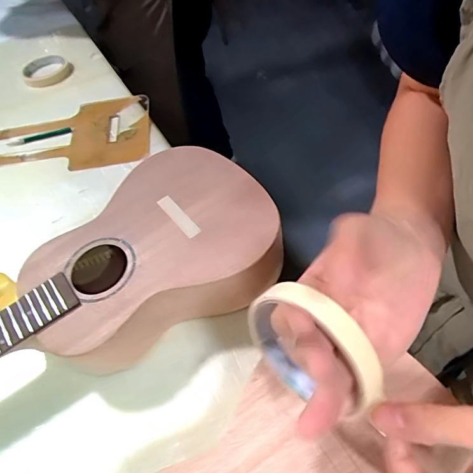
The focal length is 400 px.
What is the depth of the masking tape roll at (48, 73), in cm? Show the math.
Edges: (24, 80), (72, 64)
Physical size ≈ 9.5 cm
Size in pixels = √((72 - 24)² + (80 - 64)²) = 51 px
Distance = focal length · physical size / size in pixels = 400 · 9.5 / 51 = 74.5 cm
